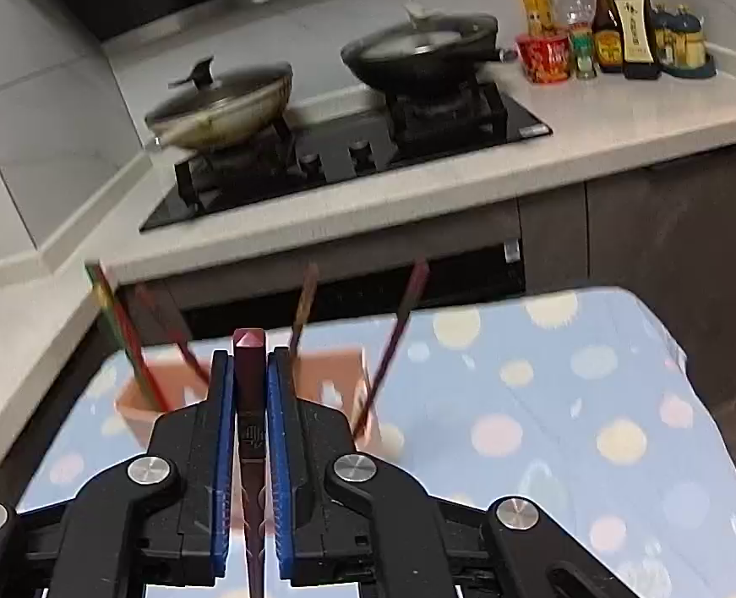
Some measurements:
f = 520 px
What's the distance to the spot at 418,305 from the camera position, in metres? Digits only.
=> 0.880
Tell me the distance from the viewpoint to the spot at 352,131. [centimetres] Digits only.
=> 108.7
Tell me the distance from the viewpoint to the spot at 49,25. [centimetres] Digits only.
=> 88.1
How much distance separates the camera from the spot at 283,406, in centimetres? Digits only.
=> 10.1
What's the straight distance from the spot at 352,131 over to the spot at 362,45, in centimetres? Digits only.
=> 19.9
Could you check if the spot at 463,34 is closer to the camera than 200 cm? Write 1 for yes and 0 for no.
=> 1
